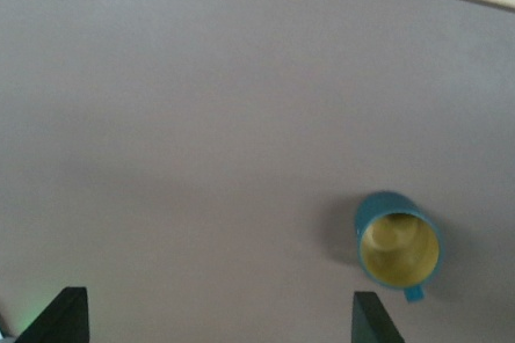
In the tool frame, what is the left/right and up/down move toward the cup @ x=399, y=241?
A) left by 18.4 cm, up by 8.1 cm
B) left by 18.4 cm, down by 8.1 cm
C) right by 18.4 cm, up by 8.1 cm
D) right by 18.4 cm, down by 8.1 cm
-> D)
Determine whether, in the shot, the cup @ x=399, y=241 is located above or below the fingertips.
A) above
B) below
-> A)
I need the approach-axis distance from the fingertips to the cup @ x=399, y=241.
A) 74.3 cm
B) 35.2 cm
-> B)
